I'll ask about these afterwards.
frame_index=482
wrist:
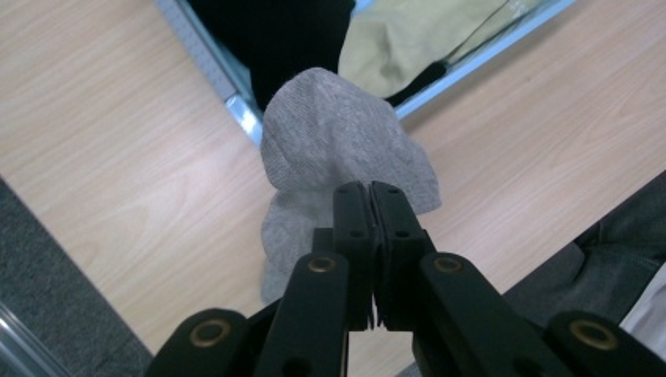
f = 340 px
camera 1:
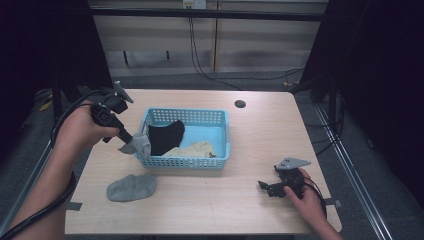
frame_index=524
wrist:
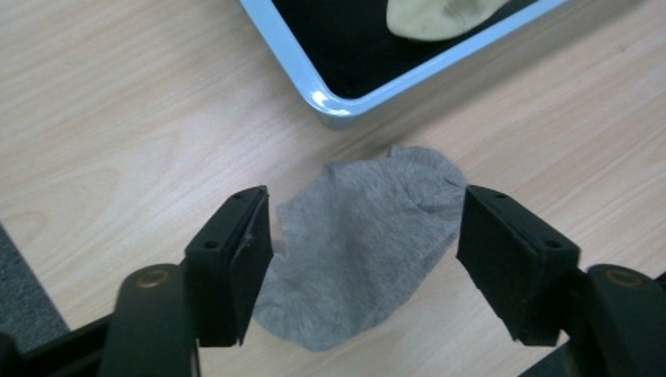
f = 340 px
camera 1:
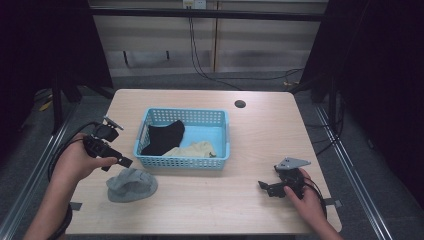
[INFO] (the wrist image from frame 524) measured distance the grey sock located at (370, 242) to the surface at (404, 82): 10 centimeters
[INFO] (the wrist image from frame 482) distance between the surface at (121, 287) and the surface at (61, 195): 9 centimeters
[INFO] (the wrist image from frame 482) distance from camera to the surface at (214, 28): 25 centimeters
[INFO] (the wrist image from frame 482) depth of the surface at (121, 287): 27 centimeters
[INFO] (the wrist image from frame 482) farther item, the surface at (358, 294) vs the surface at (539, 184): the surface at (539, 184)
